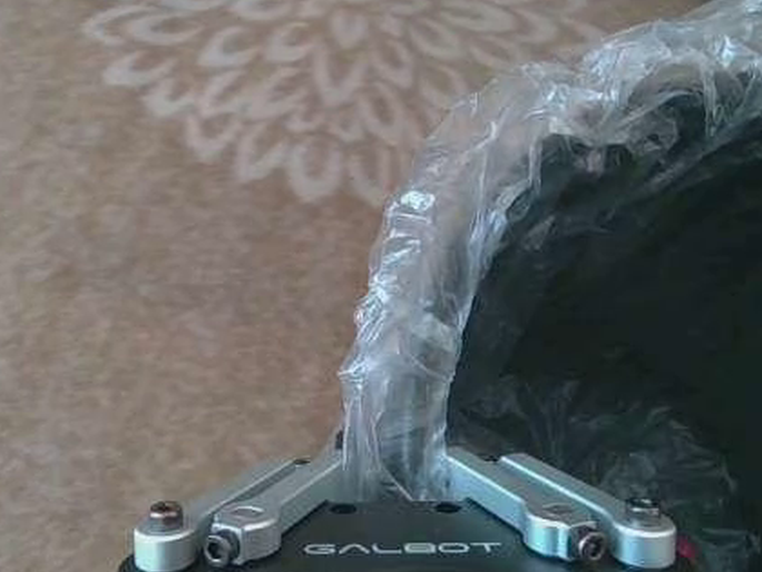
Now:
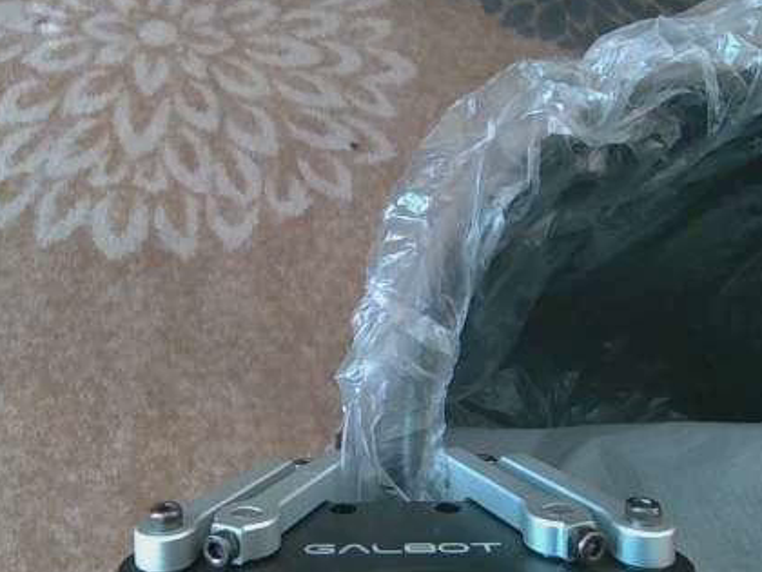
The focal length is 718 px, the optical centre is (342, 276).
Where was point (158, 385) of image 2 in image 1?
[346, 327]
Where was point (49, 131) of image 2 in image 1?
[252, 76]
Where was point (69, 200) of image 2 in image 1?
[268, 142]
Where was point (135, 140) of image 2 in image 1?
[332, 91]
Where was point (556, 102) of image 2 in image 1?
moved
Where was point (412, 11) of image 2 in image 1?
out of view
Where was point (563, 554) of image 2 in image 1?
moved
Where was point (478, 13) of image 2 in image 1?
out of view
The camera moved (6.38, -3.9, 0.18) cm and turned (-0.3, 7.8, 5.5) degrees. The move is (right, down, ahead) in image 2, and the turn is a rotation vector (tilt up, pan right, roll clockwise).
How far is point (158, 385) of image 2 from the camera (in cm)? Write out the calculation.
In image 1: (346, 327)
Lens distortion: small
With the camera's turn undone = (346, 327) rotated by (0.3, -7.8, -5.5) degrees = (253, 328)
Shift in x = 253 − 158 = 95 px
Pixels from centre = 253 − 342 = -89 px
Depth = (focal length × move right − pixels from centre × move ahead) / shift = (718 × 6.38 − (-89) × 0.18) / 95 = (4580.84 − (-16.02)) / 95 = 4596.86 / 95 = 48.4 cm
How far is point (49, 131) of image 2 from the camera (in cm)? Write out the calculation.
In image 1: (252, 76)
Lens distortion: small
With the camera's turn undone = (252, 76) rotated by (0.3, -7.8, -5.5) degrees = (130, 81)
Shift in x = 130 − 49 = 81 px
Pixels from centre = 130 − 342 = -212 px
Depth = (focal length × move right − pixels from centre × move ahead) / shift = (718 × 6.38 − (-212) × 0.18) / 81 = (4580.84 − (-38.16)) / 81 = 4619 / 81 = 57.0 cm
